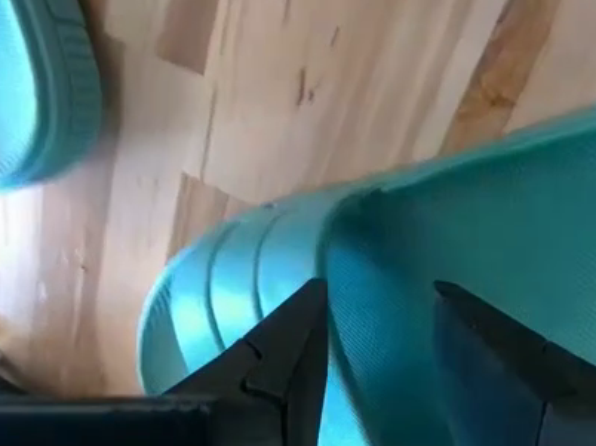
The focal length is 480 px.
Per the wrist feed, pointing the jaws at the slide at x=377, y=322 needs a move down.
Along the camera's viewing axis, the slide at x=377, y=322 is 157 millimeters out.
